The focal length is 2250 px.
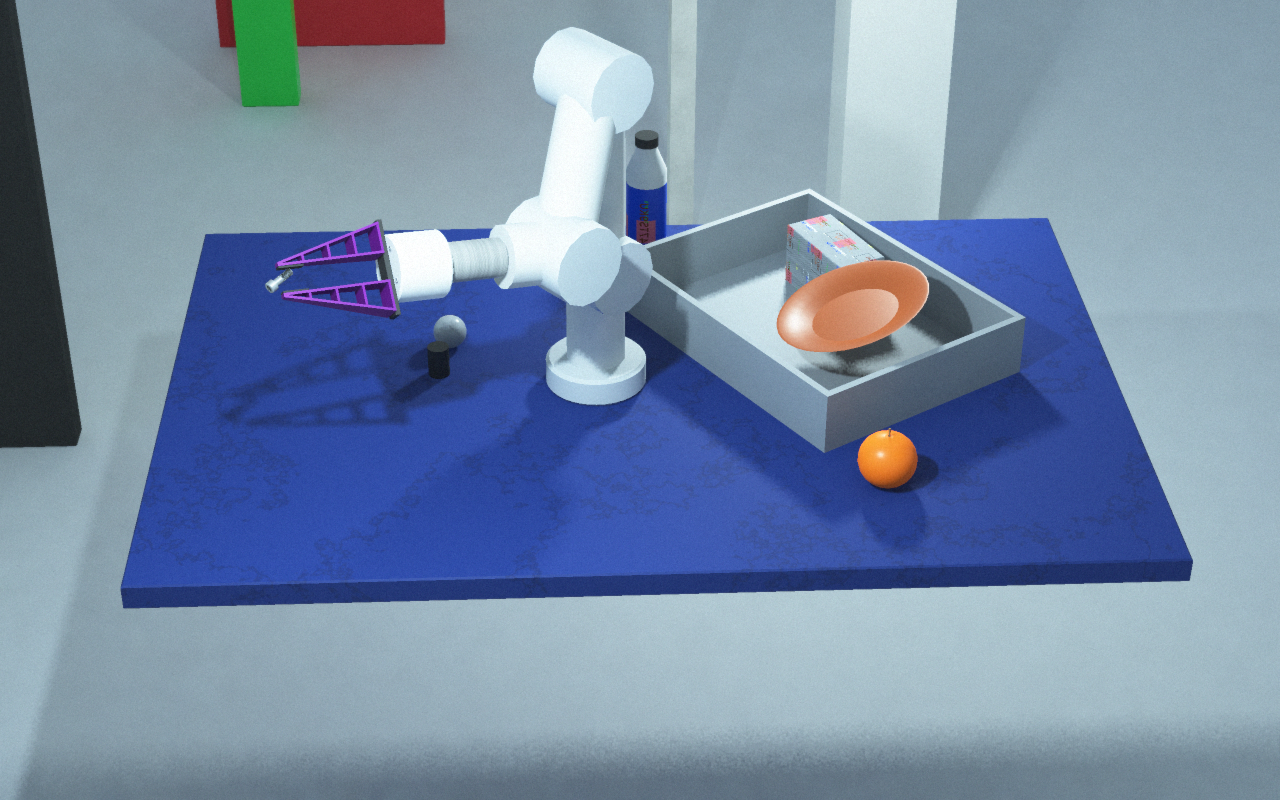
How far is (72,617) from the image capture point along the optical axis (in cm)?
335.5

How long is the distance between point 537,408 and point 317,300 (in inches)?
16.09

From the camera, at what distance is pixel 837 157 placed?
4119 mm

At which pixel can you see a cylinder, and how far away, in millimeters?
(438, 359), 2644 millimeters

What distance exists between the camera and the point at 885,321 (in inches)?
102.90

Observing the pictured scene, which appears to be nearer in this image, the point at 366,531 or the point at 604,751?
the point at 366,531

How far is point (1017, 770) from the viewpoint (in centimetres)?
308.0

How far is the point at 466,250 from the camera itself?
234.1 cm

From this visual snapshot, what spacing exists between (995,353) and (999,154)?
2.108 m

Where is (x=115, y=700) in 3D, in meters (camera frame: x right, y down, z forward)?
(-0.744, 0.426, 3.196)

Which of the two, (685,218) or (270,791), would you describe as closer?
(270,791)

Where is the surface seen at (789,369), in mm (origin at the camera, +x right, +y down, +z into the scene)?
(168, -34, 2538)

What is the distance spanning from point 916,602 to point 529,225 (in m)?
1.248

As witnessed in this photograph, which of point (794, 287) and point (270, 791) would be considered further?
point (270, 791)

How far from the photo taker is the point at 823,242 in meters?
2.771

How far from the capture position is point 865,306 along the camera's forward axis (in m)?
2.654

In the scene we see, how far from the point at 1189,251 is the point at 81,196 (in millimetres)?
2178

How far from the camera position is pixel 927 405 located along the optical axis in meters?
2.602
